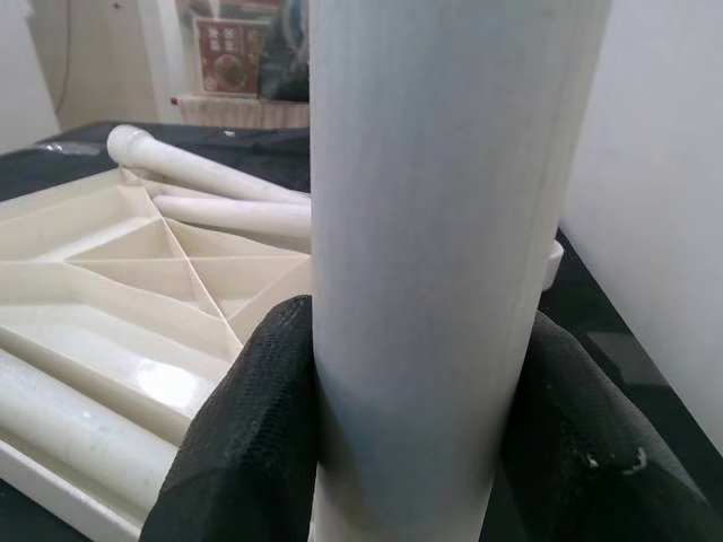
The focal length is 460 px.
[INFO] pixel <27, 307> range from camera: 27.8 cm.
[INFO] pixel <29, 239> to the leg seen at <442, 261> dist: 41.4 cm.
[INFO] the leg seen at <442, 261> depth from viewpoint: 5.6 cm.
[INFO] deeper object, pixel <48, 358> vs pixel <338, 492>: Pixel <48, 358>.
[INFO] farther from viewpoint pixel <372, 355> vs pixel <29, 239>: Pixel <29, 239>.
[INFO] depth reading for pixel <174, 372>: 23.9 cm.
[INFO] distance from camera to pixel <569, 106>: 5.4 cm.
